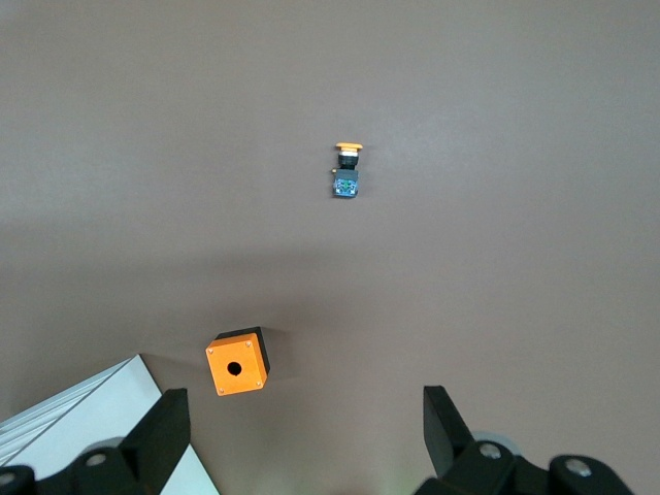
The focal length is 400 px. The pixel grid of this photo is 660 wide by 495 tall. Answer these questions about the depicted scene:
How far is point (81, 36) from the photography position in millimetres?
591

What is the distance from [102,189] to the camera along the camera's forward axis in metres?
0.62

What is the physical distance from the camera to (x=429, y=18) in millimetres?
570

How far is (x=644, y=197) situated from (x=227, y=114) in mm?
642

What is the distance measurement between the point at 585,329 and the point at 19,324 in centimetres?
93.1

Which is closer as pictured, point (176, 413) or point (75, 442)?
point (176, 413)

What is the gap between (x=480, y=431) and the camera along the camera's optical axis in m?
0.66

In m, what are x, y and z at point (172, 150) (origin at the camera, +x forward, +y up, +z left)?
(0.612, 0.153, 0.246)

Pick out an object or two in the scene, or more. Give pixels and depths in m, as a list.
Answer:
- table (305, 405): 0.669 m
- button (349, 173): 0.582 m

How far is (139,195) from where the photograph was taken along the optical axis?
62.5 cm

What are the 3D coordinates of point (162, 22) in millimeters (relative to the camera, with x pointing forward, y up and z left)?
(584, 336, 251)

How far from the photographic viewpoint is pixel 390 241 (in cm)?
62.2

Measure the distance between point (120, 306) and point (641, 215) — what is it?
83.6 centimetres

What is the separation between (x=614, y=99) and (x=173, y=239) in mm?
697

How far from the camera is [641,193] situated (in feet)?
1.96

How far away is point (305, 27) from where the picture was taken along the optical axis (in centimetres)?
57.8

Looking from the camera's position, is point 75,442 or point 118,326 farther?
point 118,326
